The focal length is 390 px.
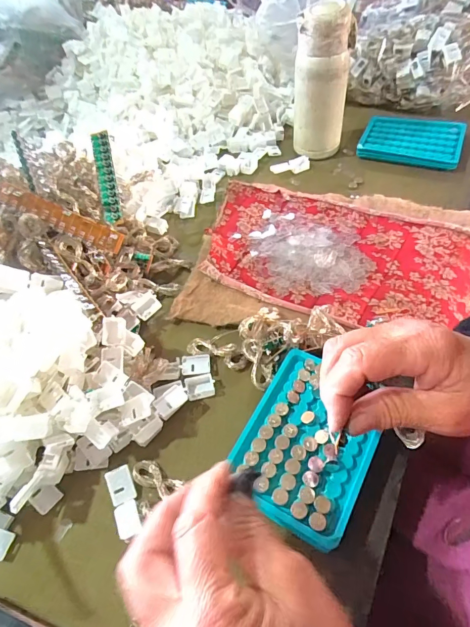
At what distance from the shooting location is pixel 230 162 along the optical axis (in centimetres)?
56.6

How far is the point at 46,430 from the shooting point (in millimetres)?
291

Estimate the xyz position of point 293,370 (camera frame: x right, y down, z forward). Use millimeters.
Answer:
(52, 51, 346)

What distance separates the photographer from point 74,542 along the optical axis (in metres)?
0.299

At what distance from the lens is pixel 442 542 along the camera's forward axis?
27.5 cm

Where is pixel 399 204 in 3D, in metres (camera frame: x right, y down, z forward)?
(0.197, -0.131, 0.461)

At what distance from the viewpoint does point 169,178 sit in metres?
0.534

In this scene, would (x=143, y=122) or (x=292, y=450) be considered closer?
(x=292, y=450)

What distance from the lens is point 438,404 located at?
22.9 cm

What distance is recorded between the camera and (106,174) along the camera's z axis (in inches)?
17.25

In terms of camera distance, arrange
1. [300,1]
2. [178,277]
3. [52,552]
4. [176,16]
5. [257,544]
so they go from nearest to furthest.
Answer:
[257,544] → [52,552] → [178,277] → [300,1] → [176,16]

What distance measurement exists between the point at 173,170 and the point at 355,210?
0.844ft

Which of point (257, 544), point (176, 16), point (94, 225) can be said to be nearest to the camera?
point (257, 544)

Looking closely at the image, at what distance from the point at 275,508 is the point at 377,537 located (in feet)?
0.261

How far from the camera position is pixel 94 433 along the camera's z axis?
1.001 ft

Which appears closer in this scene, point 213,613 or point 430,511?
point 213,613

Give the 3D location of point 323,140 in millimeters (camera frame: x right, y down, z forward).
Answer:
(124, -241, 540)

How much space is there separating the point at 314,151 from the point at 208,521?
512mm

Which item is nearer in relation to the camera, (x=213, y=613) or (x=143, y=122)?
(x=213, y=613)

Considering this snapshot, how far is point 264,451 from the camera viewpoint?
1.001ft

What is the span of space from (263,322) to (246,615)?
0.245 m

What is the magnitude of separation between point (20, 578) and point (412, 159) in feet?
2.009

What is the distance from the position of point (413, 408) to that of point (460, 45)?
563 millimetres
